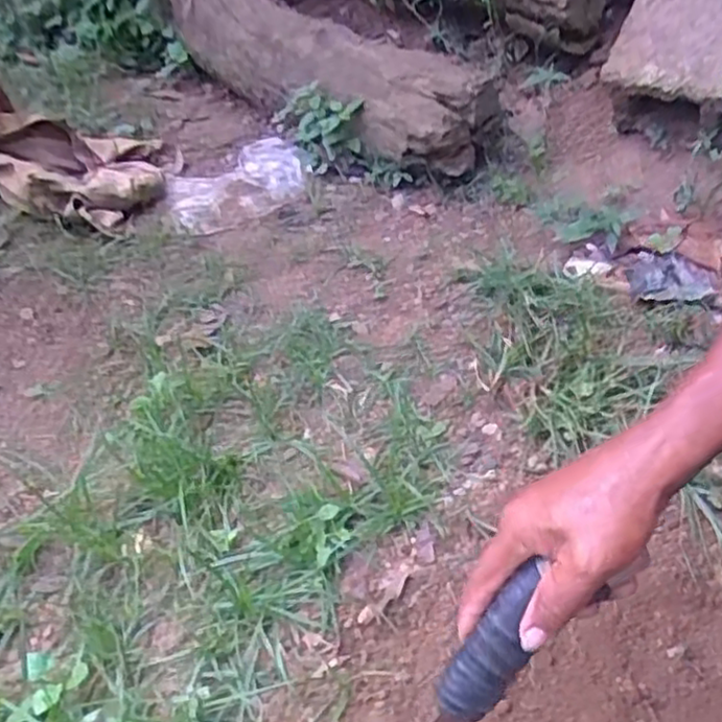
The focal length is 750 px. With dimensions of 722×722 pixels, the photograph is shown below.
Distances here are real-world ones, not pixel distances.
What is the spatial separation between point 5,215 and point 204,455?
1.963ft

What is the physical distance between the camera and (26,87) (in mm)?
1508

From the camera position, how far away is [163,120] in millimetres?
1339

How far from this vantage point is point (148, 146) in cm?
117.5

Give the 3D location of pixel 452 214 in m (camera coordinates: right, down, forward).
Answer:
(0.128, -0.196, 1.022)

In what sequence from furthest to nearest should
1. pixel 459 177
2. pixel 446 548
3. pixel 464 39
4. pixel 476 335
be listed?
pixel 464 39 > pixel 459 177 > pixel 476 335 > pixel 446 548

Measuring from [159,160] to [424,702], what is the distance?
2.959ft

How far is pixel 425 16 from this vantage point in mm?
1148

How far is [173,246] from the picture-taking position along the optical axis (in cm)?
101.5

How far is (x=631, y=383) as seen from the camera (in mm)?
666

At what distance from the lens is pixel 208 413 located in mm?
739

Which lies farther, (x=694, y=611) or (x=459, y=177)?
(x=459, y=177)

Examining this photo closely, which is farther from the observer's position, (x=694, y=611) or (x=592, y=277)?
(x=592, y=277)

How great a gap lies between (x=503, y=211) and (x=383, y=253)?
7.09 inches

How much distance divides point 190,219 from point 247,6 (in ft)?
1.334

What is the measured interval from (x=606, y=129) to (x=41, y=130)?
75.7 centimetres

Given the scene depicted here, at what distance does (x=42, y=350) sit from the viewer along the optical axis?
87.8cm

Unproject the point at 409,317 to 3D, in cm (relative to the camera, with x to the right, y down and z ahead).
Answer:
(5.7, -4.8, 85.3)

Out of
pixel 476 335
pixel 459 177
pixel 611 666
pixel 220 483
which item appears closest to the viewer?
pixel 611 666

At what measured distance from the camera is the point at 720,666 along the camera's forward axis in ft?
1.578

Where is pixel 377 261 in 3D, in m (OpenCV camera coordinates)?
(0.025, -0.121, 0.946)

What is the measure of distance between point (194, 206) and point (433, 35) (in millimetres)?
443

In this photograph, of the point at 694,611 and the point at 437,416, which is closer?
the point at 694,611
